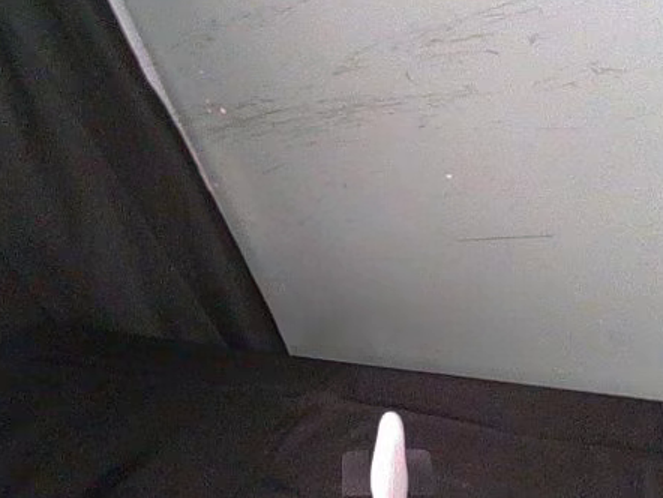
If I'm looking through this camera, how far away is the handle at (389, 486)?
14.4 centimetres
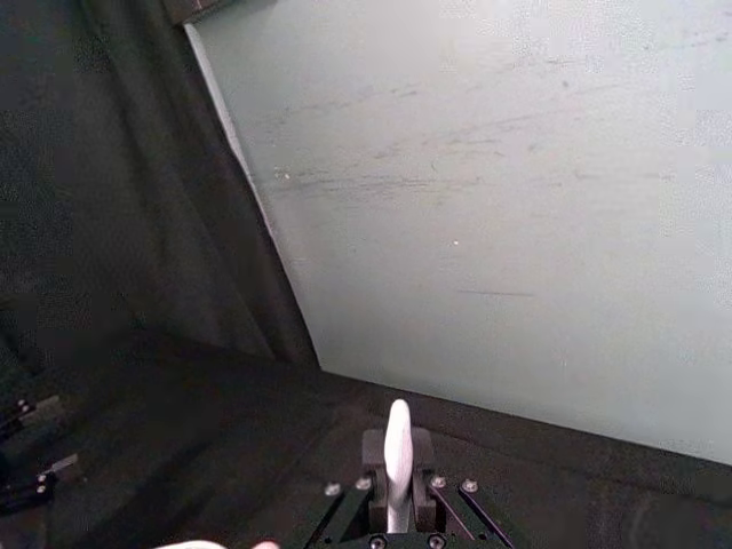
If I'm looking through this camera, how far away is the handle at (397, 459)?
14.4 centimetres
